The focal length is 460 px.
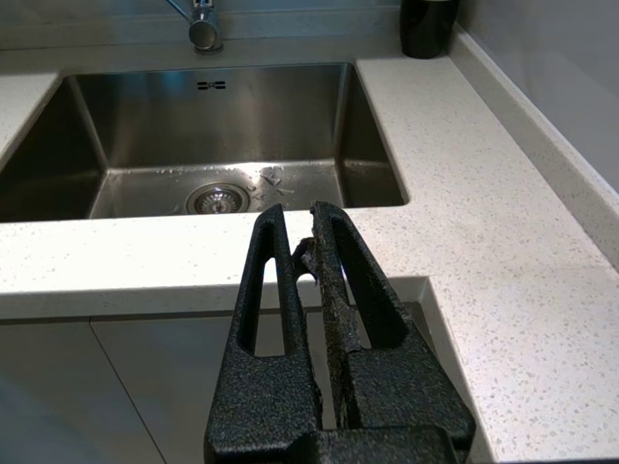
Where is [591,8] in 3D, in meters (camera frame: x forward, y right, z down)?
(0.478, 0.281, -0.224)

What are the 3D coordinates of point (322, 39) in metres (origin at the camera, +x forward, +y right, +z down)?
(0.833, 0.022, -0.350)

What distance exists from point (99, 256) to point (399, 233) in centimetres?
30.3

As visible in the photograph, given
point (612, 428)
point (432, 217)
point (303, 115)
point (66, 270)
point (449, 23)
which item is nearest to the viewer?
point (612, 428)

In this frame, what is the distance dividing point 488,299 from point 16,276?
441 millimetres

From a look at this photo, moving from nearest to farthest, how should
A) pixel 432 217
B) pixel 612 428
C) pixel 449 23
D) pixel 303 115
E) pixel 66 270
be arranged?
pixel 612 428 < pixel 66 270 < pixel 432 217 < pixel 449 23 < pixel 303 115

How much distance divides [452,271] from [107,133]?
26.71 inches

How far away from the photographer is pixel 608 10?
455 mm

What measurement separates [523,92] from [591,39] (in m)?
0.12

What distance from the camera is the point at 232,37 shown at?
32.64 inches

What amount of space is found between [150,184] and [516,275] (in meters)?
0.67

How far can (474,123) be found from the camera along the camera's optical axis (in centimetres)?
63.1

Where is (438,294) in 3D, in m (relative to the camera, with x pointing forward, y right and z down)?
(0.421, 0.115, 0.056)

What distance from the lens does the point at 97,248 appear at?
44.5 centimetres

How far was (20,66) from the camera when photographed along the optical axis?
74.8 cm

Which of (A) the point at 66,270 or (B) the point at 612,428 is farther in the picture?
(A) the point at 66,270

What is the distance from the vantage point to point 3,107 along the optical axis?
646mm

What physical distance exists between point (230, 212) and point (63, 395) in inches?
15.61

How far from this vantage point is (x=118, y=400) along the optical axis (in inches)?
23.39

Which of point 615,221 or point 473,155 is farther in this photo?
point 473,155

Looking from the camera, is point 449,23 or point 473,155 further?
point 449,23

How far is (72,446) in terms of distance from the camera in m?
0.69

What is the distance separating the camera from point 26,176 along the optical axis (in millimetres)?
608
